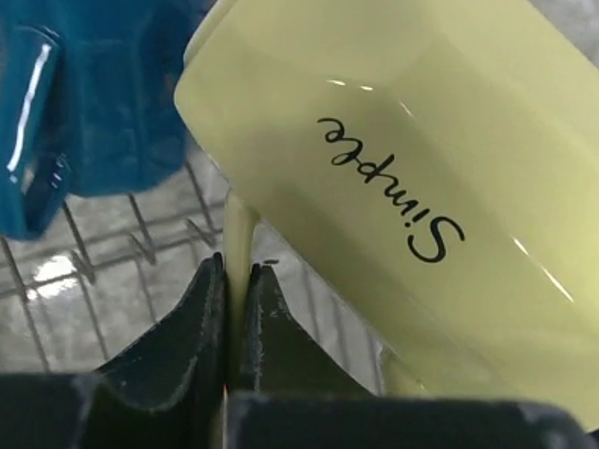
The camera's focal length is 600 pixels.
**Question:** Depth of the blue mug near column 90, row 5 from the viewer? No need to be exact.
**Answer:** 17 cm

**Question:** Depth of the pale yellow mug near column 454, row 217 from the viewer? No need to be exact.
**Answer:** 11 cm

**Question:** Depth of the point at column 279, row 0 from the viewer? No need to be exact.
**Answer:** 11 cm

**Question:** Depth of the point at column 392, row 105 from the viewer? No need to be exact.
**Answer:** 11 cm

**Question:** Depth of the point at column 499, row 216 from the viewer? No need to be exact.
**Answer:** 11 cm

**Question:** Depth of the point at column 119, row 20 from the viewer? No need to be exact.
**Answer:** 17 cm

**Question:** Work out how far the point at column 20, row 131 is from the camera's viewpoint. No need to be exact.
**Answer:** 18 cm

